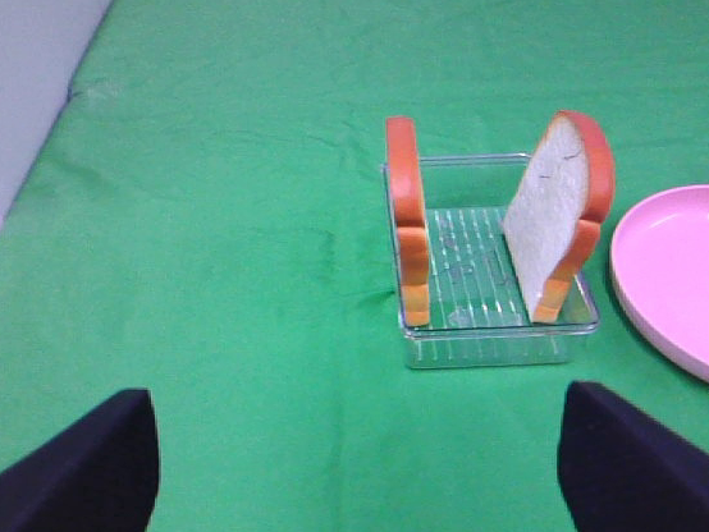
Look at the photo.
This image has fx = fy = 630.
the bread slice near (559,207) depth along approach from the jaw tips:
318 mm
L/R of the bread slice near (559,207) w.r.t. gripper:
right
